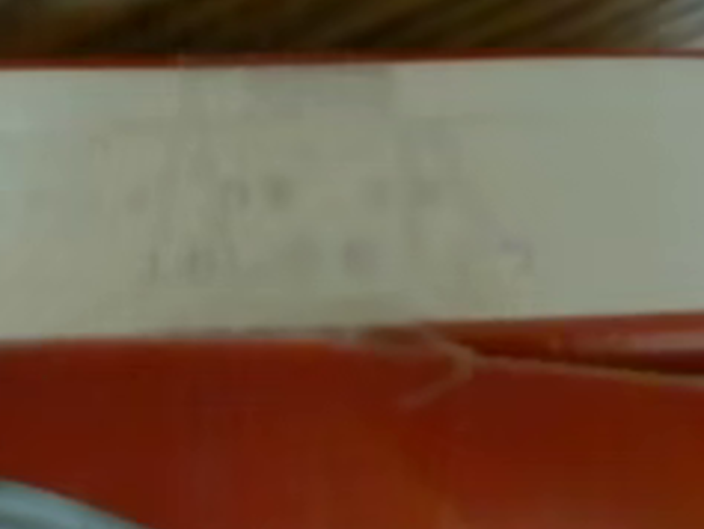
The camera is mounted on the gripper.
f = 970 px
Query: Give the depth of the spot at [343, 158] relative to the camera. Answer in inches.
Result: 2.3 inches
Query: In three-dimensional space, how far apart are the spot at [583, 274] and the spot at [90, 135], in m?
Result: 0.030 metres
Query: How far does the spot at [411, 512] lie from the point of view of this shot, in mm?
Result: 51 millimetres
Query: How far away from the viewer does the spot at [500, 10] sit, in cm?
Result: 7.3 centimetres
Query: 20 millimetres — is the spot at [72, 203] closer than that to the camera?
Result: no
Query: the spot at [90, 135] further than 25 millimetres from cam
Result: yes
